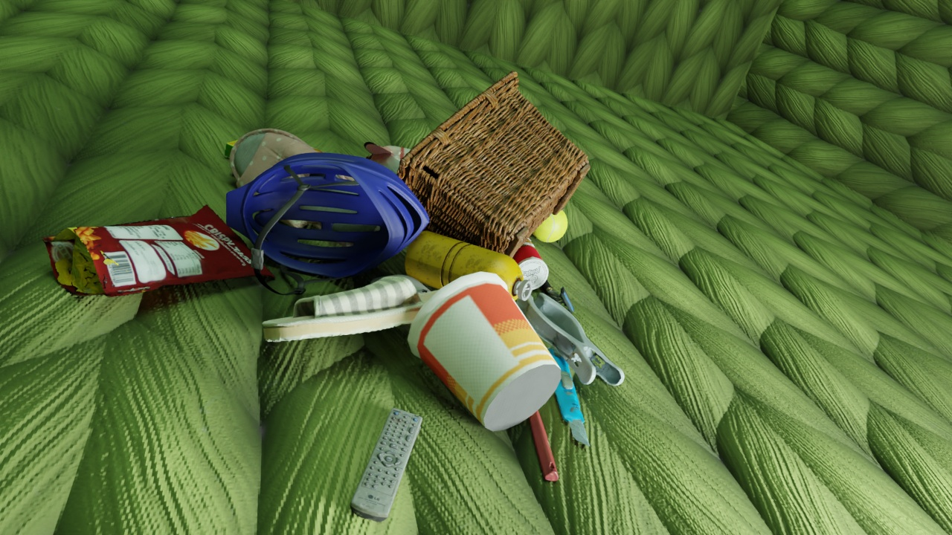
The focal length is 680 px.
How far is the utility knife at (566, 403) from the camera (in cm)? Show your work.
Opposite edges: (553, 348), (579, 443)
Actual size across the line of sight: about 11.3 cm
Size in pixels = sqrt((579 - 553)^2 + (443 - 348)^2) = 98 px
Distance = focal length * actual size / size in pixels = 680 * 11.3 / 98 = 78.4 cm
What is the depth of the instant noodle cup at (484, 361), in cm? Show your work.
Opposite edges: (433, 293), (542, 406)
Actual size across the line of sight: about 16.2 cm
Size in pixels = sqrt((542 - 433)^2 + (406 - 293)^2) = 157 px
Distance = focal length * actual size / size in pixels = 680 * 16.2 / 157 = 70.2 cm
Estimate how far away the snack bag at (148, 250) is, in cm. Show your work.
Opposite edges: (52, 272), (245, 242)
Actual size across the line of sight: about 21.4 cm
Size in pixels = sqrt((245 - 52)^2 + (272 - 242)^2) = 195 px
Distance = focal length * actual size / size in pixels = 680 * 21.4 / 195 = 74.6 cm
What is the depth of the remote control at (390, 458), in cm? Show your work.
Opposite edges: (405, 411), (366, 518)
Actual size across the line of sight: about 10.0 cm
Size in pixels = sqrt((405 - 366)^2 + (518 - 411)^2) = 114 px
Distance = focal length * actual size / size in pixels = 680 * 10.0 / 114 = 59.6 cm
